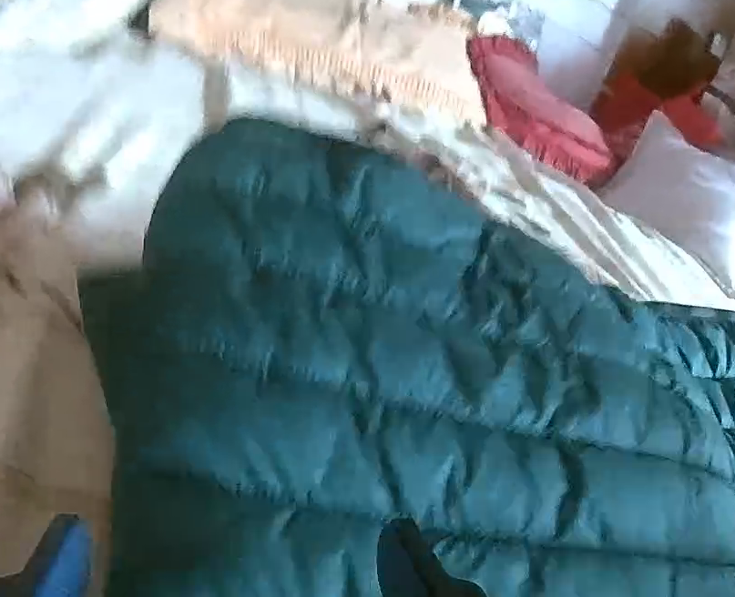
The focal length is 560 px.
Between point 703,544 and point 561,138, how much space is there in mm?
1008

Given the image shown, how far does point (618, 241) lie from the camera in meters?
0.730

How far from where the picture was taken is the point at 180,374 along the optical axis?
0.152 m

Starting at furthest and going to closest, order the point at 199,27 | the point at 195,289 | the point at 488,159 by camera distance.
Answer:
the point at 199,27 > the point at 488,159 > the point at 195,289

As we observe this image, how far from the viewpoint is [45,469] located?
0.193 meters

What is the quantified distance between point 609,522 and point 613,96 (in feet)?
4.805

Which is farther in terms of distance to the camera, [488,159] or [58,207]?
[488,159]

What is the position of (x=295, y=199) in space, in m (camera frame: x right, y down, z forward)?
(-0.026, -0.038, 0.211)

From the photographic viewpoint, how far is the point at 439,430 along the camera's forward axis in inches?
6.72

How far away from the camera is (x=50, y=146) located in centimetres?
39.5

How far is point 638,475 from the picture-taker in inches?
7.75

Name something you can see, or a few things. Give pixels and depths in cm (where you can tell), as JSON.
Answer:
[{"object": "white pillow", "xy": [704, 208]}, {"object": "peach blanket", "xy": [312, 26], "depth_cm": 96.6}]

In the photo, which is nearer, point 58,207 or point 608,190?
point 58,207

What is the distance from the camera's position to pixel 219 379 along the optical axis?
0.505 feet

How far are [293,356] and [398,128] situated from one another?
0.529 meters

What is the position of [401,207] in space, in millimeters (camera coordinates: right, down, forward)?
(15, -37, 228)

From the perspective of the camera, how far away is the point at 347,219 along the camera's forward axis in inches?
8.43

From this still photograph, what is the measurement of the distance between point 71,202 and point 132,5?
74.1cm
